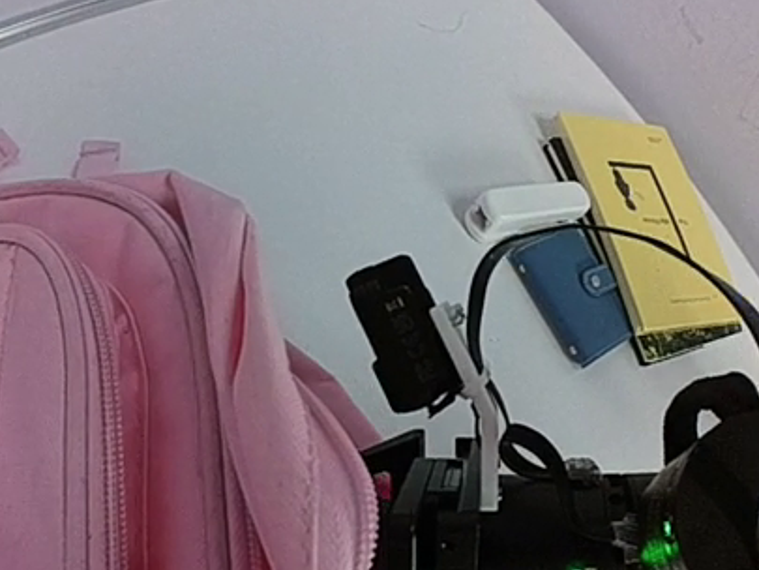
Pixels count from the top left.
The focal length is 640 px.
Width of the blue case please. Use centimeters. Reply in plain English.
The real-world width of the blue case is close to 10.0 cm.

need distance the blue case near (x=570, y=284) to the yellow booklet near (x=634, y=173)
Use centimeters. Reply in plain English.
Going straight from the blue case near (x=570, y=284) to the yellow booklet near (x=634, y=173) covers 15.6 cm.

